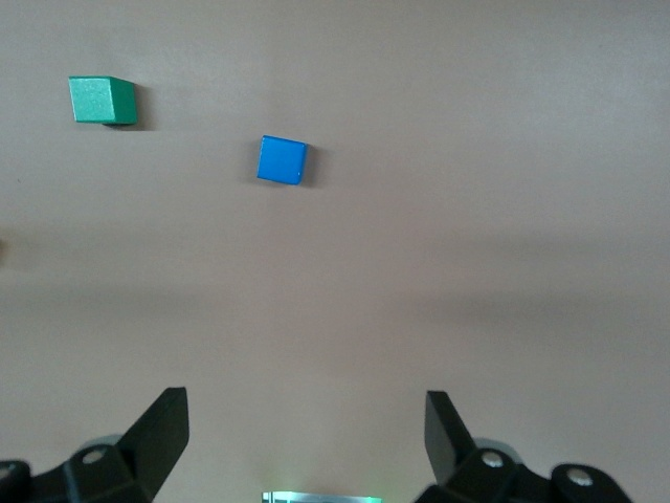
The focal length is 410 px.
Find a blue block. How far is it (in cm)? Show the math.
Pixel: (283, 157)
Endpoints: (259, 156), (303, 164)
Apparent size = √((303 - 259)² + (164 - 156)²) = 45 px
Physical size ≈ 5.2 cm
Distance = focal length × physical size / apparent size = 410 × 5.2 / 45 = 47.4 cm
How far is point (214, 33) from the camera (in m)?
0.479
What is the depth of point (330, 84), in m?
0.489
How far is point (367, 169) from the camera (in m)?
0.514
